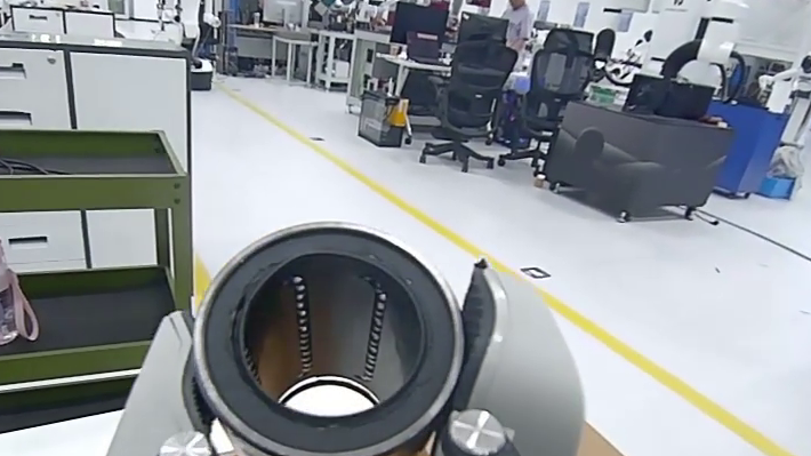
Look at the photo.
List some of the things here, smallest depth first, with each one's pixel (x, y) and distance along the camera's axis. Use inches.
1. gray sofa: [631, 165]; 128.4 in
2. black office chair: [604, 41]; 153.4 in
3. black office chair: [480, 70]; 154.4 in
4. black office chair: [562, 71]; 159.1 in

